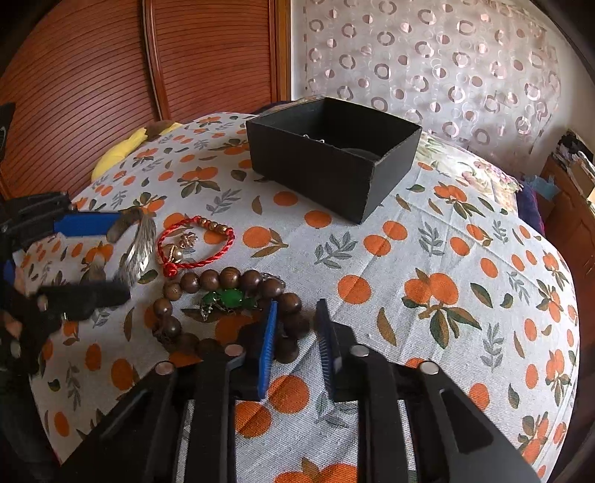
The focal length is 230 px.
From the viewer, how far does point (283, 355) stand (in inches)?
4.30

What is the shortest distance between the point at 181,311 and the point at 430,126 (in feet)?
6.971

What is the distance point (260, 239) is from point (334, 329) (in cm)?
9.5

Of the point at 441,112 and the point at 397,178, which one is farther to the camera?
the point at 441,112

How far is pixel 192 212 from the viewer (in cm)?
18.8

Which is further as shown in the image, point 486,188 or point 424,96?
point 424,96

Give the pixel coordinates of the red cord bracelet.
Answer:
[197, 243]

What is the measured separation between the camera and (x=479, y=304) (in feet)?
0.413

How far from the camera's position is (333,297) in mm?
136

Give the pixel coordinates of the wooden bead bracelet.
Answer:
[223, 308]

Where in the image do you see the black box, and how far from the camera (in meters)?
(331,156), 0.147 meters

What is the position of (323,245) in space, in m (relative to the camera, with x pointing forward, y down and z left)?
(0.162, -0.004, -0.019)

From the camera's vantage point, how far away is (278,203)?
0.192m

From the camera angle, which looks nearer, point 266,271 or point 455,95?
point 266,271

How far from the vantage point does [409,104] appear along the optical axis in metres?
1.466

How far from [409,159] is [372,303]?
156mm

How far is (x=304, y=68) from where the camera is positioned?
1696mm

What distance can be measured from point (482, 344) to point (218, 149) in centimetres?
33.9

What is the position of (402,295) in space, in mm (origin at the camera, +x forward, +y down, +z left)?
(135, 29, -68)

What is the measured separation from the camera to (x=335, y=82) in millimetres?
1668
